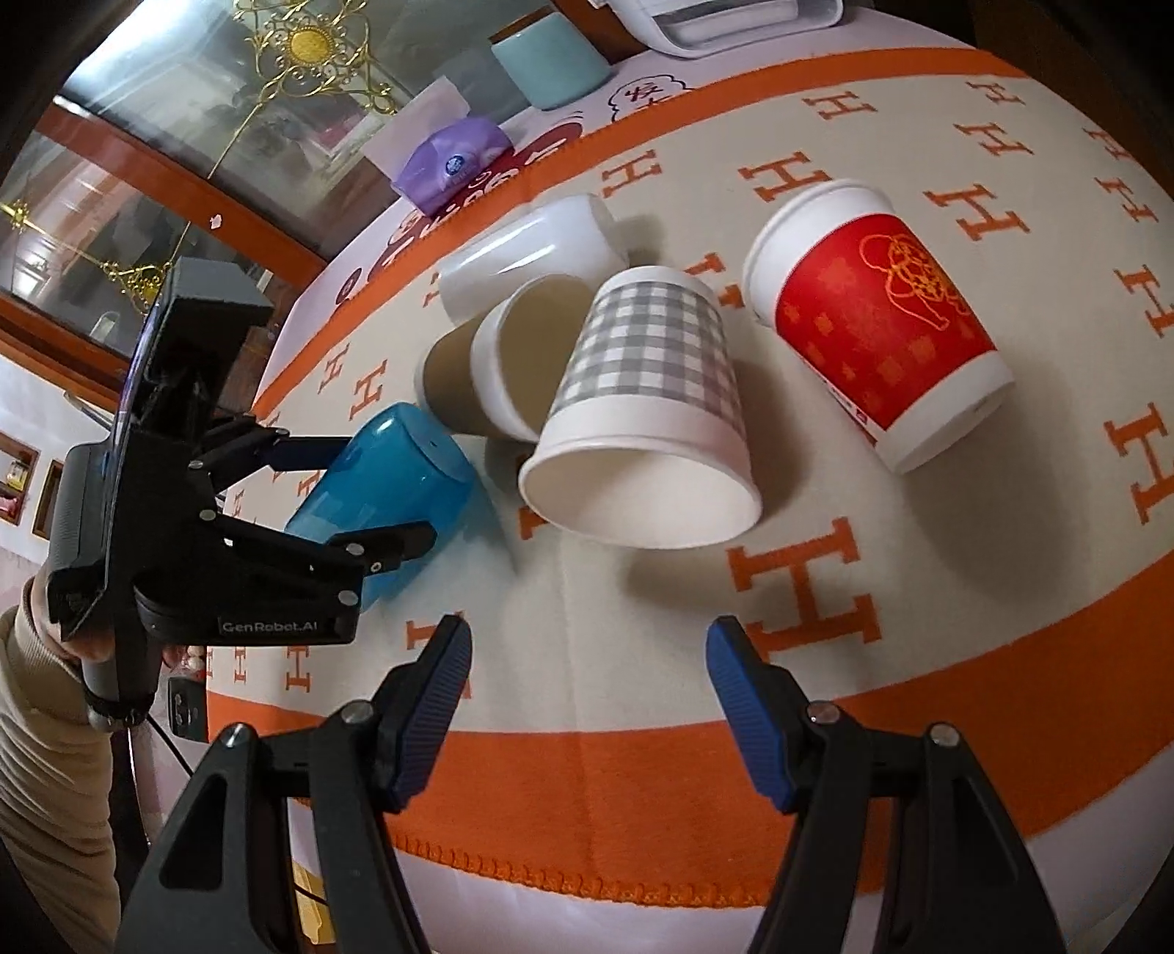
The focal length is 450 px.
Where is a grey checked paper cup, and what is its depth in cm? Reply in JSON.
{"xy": [629, 395], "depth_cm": 11.1}
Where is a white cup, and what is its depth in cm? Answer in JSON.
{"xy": [569, 236], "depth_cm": 17.7}
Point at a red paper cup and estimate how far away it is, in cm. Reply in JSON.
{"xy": [845, 282], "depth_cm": 9.6}
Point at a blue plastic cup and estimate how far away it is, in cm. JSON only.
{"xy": [401, 472], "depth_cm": 18.4}
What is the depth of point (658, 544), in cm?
15.7
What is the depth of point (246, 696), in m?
0.326
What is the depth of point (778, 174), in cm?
18.9
